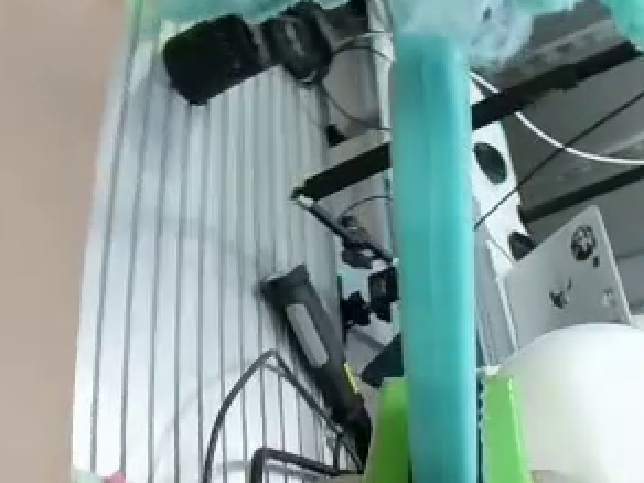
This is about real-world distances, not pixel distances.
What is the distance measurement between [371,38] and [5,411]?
0.95 m

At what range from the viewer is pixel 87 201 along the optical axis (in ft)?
1.44

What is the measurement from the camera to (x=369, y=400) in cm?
89.3

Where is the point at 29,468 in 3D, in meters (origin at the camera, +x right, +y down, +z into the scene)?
(-0.134, 0.103, 0.338)

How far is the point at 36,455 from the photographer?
344 millimetres

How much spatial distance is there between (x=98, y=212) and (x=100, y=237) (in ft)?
0.07

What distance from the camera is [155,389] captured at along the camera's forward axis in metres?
0.64

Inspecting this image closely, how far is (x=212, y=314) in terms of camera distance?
74.8 cm

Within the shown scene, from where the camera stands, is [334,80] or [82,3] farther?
[334,80]

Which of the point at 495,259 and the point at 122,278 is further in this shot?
the point at 495,259

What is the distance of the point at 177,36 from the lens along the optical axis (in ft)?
2.71

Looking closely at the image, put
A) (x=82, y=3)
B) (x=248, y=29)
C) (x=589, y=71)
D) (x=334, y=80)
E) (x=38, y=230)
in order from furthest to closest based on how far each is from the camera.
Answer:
(x=334, y=80), (x=248, y=29), (x=589, y=71), (x=82, y=3), (x=38, y=230)

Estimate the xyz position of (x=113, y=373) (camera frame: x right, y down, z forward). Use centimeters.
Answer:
(-16.2, 10.2, 60.1)

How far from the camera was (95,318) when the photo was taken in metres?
0.61

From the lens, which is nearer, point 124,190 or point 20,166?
point 20,166

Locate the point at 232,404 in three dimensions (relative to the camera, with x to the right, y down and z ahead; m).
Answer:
(-0.083, 0.149, 0.718)

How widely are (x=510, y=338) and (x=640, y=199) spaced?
6.760 feet

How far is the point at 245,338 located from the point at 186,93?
0.27 m

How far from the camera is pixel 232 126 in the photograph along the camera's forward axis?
0.91 meters

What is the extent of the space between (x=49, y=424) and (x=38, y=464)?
0.072 feet

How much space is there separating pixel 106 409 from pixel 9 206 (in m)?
0.24

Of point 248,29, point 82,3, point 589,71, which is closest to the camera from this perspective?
point 82,3

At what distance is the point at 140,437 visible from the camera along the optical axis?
0.60 meters
